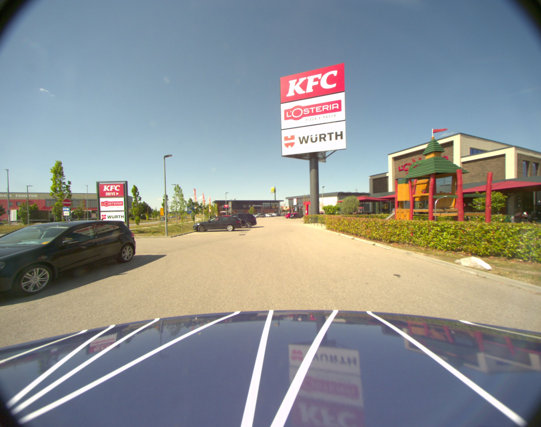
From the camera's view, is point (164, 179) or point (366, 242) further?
point (164, 179)

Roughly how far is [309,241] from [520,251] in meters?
7.30

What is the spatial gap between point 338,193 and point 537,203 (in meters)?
29.2

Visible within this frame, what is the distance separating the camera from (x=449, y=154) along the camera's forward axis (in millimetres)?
21468

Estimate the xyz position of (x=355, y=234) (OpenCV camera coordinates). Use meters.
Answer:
(4.65, 1.06, 10.52)

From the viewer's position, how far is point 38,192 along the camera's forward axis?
245ft

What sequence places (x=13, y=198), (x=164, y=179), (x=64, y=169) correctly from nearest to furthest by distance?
(x=164, y=179) → (x=64, y=169) → (x=13, y=198)

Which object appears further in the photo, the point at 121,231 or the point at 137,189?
the point at 137,189

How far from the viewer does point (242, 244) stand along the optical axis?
1072 cm

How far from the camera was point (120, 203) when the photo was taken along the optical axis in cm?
1558

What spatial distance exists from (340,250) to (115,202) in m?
17.6

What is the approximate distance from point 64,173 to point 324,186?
33408mm

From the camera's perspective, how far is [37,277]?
4032 mm

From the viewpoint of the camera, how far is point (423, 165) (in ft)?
32.4

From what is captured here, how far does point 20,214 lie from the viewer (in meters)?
36.9

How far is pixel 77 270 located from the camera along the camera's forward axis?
4.86 metres

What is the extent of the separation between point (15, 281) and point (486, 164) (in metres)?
30.9

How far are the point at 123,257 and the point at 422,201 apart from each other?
14.9 metres

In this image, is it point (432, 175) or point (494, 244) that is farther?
point (432, 175)

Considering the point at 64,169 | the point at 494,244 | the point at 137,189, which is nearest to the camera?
the point at 494,244

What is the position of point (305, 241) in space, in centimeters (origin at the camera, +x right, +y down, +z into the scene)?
(194, 148, 1101)

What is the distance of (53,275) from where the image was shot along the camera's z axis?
4320 millimetres

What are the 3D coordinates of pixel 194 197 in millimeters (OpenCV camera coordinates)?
(-12267, -2824, 30105)
